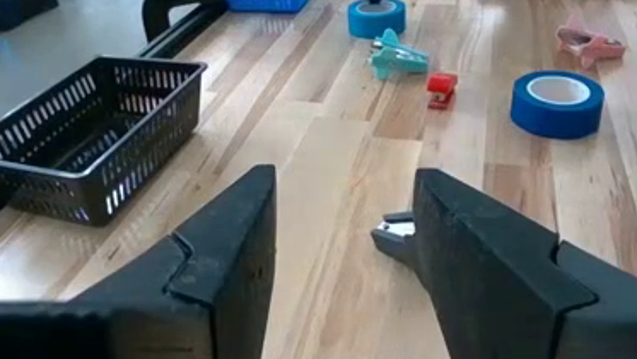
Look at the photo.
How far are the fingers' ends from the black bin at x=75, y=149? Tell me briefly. Approximately 0.390 metres.
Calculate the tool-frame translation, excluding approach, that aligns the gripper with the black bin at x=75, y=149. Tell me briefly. Move 0.192 metres to the left and 0.131 metres down.
